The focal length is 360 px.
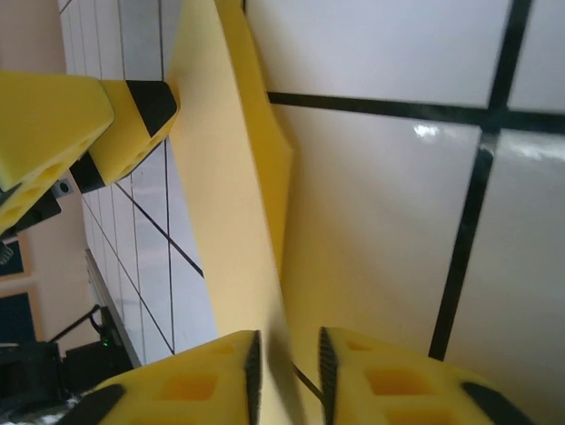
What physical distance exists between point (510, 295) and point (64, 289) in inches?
33.33

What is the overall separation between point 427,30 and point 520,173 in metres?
0.037

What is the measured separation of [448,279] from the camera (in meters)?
0.081

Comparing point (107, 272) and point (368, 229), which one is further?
point (107, 272)

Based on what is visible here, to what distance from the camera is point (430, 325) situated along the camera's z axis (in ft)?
0.285

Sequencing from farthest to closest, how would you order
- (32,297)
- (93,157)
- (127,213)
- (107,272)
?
1. (32,297)
2. (107,272)
3. (127,213)
4. (93,157)

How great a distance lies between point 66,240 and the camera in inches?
27.90

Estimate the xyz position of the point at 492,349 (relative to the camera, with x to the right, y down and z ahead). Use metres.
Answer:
(0.045, 0.029, 0.075)

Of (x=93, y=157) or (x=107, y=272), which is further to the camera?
(x=107, y=272)

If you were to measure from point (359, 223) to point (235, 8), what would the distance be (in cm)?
9.4

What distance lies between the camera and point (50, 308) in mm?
737

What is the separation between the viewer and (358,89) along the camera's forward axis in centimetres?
9.6

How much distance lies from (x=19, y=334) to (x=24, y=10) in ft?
1.973

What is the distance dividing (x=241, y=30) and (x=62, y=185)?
143mm

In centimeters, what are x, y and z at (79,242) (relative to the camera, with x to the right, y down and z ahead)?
(-41.2, 6.1, 72.2)

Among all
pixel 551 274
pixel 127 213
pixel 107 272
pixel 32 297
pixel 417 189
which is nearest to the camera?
pixel 551 274

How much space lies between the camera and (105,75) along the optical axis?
353mm

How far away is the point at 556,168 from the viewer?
0.062 meters

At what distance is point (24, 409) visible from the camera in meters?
0.418

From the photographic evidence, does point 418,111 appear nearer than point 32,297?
Yes

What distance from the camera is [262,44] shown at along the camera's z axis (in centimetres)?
12.9

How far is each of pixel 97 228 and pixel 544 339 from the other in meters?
0.585

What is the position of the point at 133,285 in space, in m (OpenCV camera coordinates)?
(-0.157, 0.077, 0.378)
